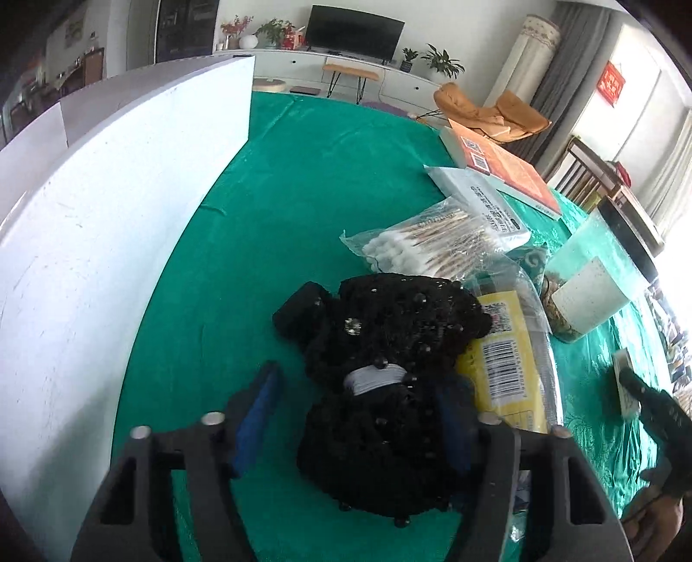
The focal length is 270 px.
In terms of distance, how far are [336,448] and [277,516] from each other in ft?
0.182

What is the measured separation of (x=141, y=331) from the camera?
11.5cm

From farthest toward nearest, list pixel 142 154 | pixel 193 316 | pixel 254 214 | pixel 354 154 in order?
pixel 354 154 → pixel 254 214 → pixel 193 316 → pixel 142 154

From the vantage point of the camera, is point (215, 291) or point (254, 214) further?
point (254, 214)

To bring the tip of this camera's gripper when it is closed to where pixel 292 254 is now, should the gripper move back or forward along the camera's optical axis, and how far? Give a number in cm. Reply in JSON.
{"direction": "forward", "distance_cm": 3.6}

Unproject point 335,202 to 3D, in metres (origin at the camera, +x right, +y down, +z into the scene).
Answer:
(-0.011, -0.077, 0.205)

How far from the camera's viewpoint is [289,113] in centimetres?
29.8

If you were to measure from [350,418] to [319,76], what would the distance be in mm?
2764

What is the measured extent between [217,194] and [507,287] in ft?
0.693

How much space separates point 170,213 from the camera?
0.439 ft

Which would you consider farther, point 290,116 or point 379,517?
point 290,116

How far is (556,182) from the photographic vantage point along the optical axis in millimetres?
1650

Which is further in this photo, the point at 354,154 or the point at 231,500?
the point at 354,154

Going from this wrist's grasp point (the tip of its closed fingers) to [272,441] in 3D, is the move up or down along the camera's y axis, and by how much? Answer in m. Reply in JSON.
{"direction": "down", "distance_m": 0.031}

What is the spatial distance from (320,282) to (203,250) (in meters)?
0.081

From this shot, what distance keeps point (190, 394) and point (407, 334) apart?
0.350 ft

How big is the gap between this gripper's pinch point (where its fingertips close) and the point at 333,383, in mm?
29

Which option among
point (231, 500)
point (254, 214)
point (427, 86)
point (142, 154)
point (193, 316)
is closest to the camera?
point (231, 500)

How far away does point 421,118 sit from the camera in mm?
1773

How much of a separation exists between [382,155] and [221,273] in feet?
0.737

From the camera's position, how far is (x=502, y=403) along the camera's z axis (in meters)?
0.085

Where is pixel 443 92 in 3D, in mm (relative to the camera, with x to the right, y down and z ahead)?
(702, -1533, 1454)

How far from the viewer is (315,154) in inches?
9.49

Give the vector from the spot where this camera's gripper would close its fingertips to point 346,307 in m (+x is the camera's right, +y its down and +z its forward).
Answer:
(-0.001, -0.031, -0.012)

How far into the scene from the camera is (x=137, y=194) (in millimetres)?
94

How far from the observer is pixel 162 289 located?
0.433 feet

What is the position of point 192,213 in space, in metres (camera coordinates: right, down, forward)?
(-0.116, -0.063, 0.165)
